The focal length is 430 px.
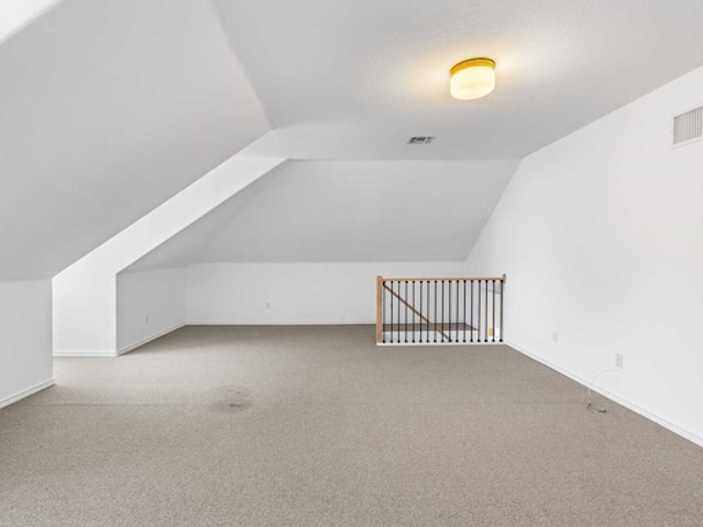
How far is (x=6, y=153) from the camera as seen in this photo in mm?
2182

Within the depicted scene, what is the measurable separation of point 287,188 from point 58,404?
367cm

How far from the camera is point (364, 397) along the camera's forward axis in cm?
383

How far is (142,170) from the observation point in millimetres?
3403

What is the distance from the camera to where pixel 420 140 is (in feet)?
15.0

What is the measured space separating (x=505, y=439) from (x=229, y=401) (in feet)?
7.24

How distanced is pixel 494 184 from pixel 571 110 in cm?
232

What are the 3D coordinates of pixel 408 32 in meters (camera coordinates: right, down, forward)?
(0.31, -1.27, 2.40)

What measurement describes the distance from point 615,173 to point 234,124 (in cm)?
322

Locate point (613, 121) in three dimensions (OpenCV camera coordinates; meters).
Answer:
(2.22, -1.21, 3.80)

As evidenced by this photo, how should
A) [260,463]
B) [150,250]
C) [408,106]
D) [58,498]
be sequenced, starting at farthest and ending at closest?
1. [150,250]
2. [408,106]
3. [260,463]
4. [58,498]

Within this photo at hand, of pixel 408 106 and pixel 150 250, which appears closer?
pixel 408 106

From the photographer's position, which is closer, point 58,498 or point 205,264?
point 58,498

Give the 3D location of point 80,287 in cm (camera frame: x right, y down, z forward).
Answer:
(-334, 29, 522)

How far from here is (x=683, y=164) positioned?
310 centimetres

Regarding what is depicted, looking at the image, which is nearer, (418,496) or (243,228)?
(418,496)

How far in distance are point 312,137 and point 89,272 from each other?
127 inches

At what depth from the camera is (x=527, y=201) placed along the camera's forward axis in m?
5.46

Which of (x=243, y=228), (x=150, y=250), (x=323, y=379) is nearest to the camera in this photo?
(x=323, y=379)

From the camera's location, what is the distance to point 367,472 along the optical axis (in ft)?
8.14

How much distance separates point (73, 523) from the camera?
1.98 metres

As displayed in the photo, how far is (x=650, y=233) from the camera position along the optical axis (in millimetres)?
3384

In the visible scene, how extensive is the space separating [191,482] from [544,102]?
12.1ft
